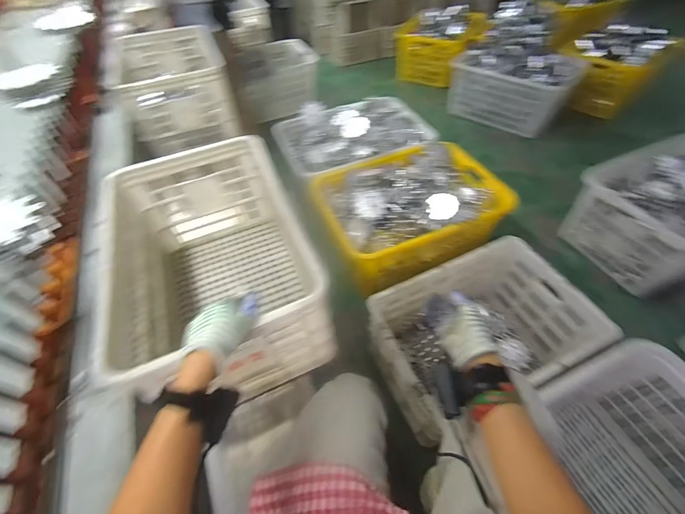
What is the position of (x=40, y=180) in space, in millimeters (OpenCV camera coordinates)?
(-670, -170, 690)

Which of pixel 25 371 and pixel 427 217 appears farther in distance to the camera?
pixel 427 217

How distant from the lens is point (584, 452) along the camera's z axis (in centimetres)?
104.2

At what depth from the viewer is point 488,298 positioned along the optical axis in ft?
4.722

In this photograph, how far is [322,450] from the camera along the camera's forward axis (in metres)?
0.528

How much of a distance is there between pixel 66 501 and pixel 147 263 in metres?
0.449

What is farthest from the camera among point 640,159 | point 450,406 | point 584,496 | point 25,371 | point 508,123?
point 508,123

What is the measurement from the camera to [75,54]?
1098 millimetres

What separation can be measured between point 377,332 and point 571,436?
76.6 cm

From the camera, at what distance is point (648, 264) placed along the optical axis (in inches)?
49.20

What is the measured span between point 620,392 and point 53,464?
1.455 m

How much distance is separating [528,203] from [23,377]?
8.147 feet

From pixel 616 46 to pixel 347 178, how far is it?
2.033 meters

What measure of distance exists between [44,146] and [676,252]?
200.2 cm

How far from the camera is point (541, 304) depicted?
1181 mm

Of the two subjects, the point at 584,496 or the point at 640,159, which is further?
the point at 640,159

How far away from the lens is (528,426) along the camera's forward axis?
38.3cm

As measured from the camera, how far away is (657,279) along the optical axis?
1239mm

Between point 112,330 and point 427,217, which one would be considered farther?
point 427,217

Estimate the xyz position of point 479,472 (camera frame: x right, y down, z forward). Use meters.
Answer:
(0.183, 0.289, 0.416)

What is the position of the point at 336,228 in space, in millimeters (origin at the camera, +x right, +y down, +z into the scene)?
(-28, -128, 1408)

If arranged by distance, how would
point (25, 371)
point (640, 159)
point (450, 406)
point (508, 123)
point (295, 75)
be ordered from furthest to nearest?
point (295, 75) > point (508, 123) > point (640, 159) > point (25, 371) > point (450, 406)

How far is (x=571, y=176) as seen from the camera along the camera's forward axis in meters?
1.859
